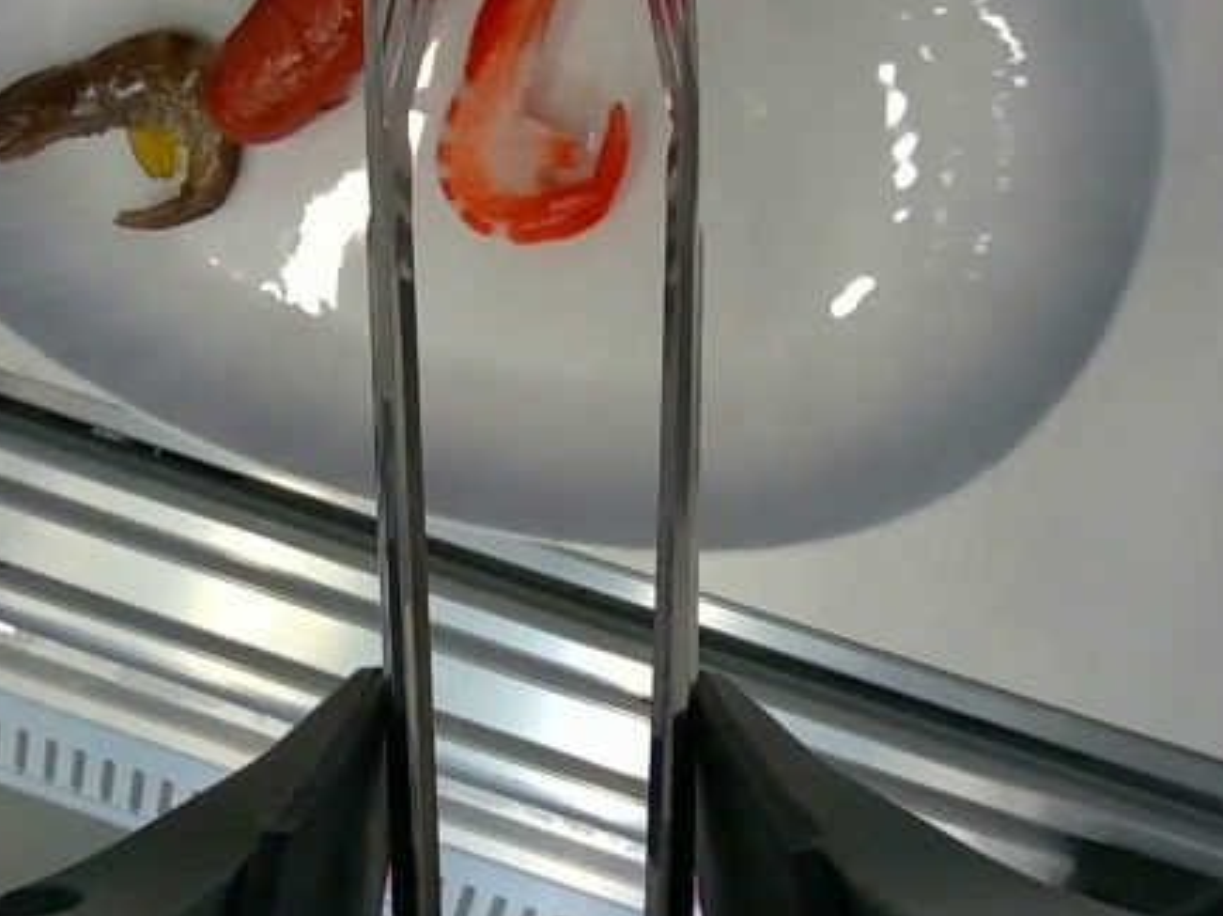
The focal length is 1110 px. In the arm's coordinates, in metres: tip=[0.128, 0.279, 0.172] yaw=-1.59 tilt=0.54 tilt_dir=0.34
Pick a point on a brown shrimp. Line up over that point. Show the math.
Brown shrimp: at (136, 85)
Going straight down, the gripper lands at: (663, 418)
Gap right in the picture ~ -0.133 m
Gap up in the picture ~ 0.082 m
Picture right, in the arm's axes = (cos(yaw), sin(yaw)) = (cos(-1.59), sin(-1.59)) = (-0.019, -1.000)
Picture up, in the arm's axes = (-sin(yaw), cos(yaw)) = (1.000, -0.019)
Move = gap right * picture right + gap up * picture up = -0.133 * (-0.019, -1.000) + 0.082 * (1.000, -0.019) = (0.085, 0.131) m
New position = tip + move = (0.128, 0.279) + (0.085, 0.131) = (0.213, 0.410) m
Length of the move = sqrt(0.085**2 + 0.131**2) = 0.156 m
Lined up before the move (within 0.02 m)? 0.156 >= 0.02, so no
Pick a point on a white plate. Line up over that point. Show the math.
White plate: at (931, 85)
Going straight down, the gripper lands at: (663, 418)
Gap right in the picture ~ 0.058 m
Gap up in the picture ~ 0.080 m
Picture right, in the arm's axes = (cos(yaw), sin(yaw)) = (cos(-1.59), sin(-1.59)) = (-0.019, -1.000)
Picture up, in the arm's axes = (-sin(yaw), cos(yaw)) = (1.000, -0.019)
Move = gap right * picture right + gap up * picture up = 0.058 * (-0.019, -1.000) + 0.080 * (1.000, -0.019) = (0.079, -0.060) m
New position = tip + move = (0.128, 0.279) + (0.079, -0.060) = (0.207, 0.219) m
Length of the move = sqrt(0.079**2 + (-0.060)**2) = 0.099 m
Lined up before the move (within 0.02 m)? 0.099 >= 0.02, so no
